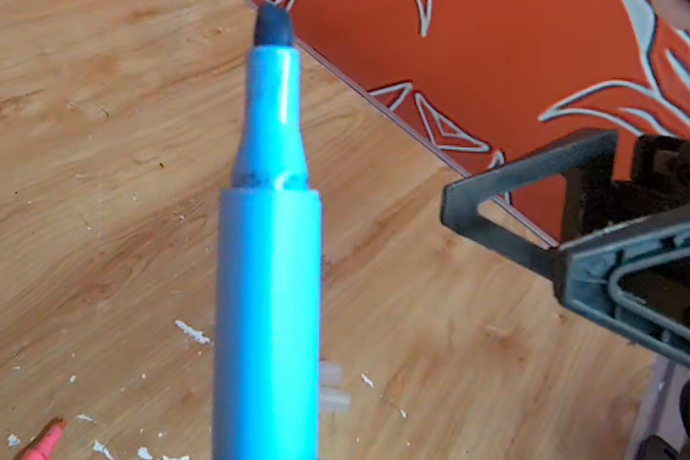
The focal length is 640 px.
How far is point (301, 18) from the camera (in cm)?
89.4
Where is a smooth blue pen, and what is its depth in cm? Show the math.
Location: (267, 282)
Edge pixels: (216, 368), (320, 371)
Size in pixels = √((320 - 216)² + (371 - 368)²) = 104 px
Real size ≈ 1.4 cm
Depth = focal length · real size / size in pixels = 640 · 1.4 / 104 = 8.6 cm
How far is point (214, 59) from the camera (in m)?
0.73
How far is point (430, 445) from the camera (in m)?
0.47
